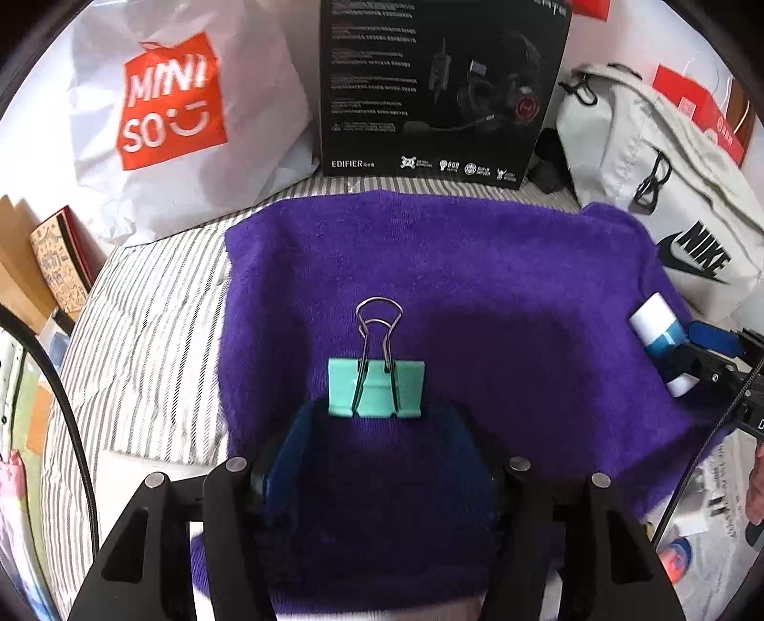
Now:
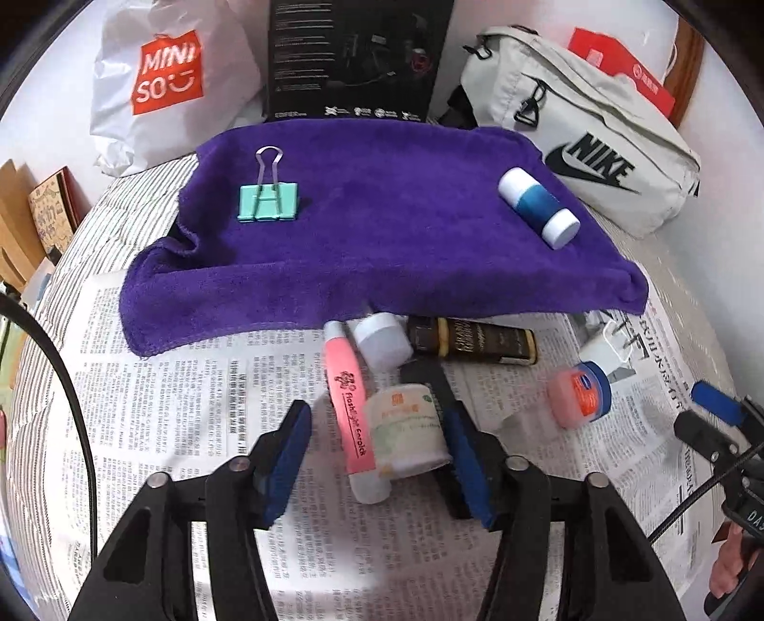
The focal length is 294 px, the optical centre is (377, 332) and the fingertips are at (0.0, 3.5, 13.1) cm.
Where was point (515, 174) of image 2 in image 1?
[653, 304]
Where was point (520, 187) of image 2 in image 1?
[657, 323]
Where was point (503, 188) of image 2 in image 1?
[636, 320]
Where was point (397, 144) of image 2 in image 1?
[517, 240]
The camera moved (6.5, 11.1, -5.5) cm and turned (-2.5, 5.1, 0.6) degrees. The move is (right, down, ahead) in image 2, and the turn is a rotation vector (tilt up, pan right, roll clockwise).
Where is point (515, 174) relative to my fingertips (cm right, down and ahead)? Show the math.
Same point in image 1: (653, 304)
Lens distortion: too large to triangulate
Depth ≈ 21.1 cm
Right of the camera ≈ 12.2 cm
Down from the camera ≈ -13.9 cm
Offset = (right, down, depth) - fingertips = (12.2, -13.9, 21.1) - (0.0, 3.5, 13.1) = (12.2, -17.4, 8.0) cm
Would closing now pinch that exact spot? no
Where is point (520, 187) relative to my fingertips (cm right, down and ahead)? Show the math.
Same point in image 1: (657, 323)
Lens distortion: too large to triangulate
Depth ≈ 20.8 cm
Right of the camera ≈ 12.3 cm
Down from the camera ≈ -12.4 cm
Offset = (right, down, depth) - fingertips = (12.3, -12.4, 20.8) - (0.0, 3.5, 13.1) = (12.3, -15.9, 7.7) cm
Would closing now pinch that exact spot? no
